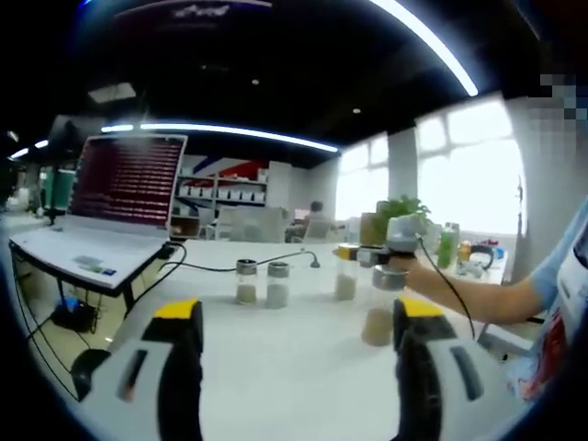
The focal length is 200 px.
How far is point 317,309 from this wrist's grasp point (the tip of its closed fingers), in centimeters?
28.8

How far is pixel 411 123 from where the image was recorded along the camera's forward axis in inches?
98.71

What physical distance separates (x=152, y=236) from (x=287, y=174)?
550.0 centimetres

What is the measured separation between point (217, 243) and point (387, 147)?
3.295 metres

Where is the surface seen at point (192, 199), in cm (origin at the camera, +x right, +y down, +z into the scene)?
(-291.0, -48.9, 462.0)

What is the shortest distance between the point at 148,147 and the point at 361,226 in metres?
1.294

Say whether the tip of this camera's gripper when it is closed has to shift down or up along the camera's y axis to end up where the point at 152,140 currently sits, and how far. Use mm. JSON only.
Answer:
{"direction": "up", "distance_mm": 242}

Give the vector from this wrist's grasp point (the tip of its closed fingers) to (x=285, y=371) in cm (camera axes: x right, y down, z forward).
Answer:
(-1.5, 13.9, 5.6)

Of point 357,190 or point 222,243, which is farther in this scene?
point 357,190

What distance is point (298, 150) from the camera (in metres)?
5.268

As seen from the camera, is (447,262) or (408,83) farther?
(408,83)

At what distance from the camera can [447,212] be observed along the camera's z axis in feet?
6.623

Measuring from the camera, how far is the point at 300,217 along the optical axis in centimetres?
362.5

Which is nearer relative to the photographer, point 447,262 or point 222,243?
point 447,262

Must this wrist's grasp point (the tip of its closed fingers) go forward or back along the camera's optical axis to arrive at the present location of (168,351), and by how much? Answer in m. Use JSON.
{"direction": "back", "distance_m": 0.075}

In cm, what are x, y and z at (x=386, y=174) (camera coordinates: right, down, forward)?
(158.5, -80.0, 319.8)

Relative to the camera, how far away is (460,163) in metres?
1.795

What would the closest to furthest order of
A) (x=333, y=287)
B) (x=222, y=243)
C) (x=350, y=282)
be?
(x=350, y=282) < (x=333, y=287) < (x=222, y=243)

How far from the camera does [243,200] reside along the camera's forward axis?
16.518 feet

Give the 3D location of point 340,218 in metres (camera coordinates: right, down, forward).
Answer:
(0.962, 0.008, 4.473)

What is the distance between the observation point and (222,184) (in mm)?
4920

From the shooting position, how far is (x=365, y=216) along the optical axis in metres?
1.291

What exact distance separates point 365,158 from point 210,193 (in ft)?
12.949

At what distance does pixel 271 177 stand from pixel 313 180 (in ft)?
4.222

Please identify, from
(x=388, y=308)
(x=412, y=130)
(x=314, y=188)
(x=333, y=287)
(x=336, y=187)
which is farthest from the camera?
(x=314, y=188)

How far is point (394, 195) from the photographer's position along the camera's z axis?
2.949 meters

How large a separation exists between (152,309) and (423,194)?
3092 millimetres
